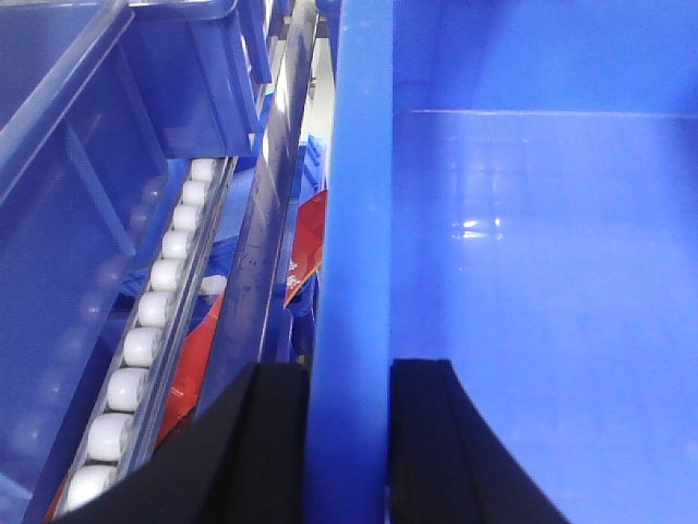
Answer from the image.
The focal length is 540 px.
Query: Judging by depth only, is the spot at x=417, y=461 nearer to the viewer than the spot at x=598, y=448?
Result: yes
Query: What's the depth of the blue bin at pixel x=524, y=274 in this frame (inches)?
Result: ~11.5 inches
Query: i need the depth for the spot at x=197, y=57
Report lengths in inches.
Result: ~18.2 inches
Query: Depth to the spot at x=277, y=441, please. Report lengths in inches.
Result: ~3.4 inches
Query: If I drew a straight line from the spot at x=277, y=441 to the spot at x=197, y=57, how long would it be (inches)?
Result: ~17.0 inches
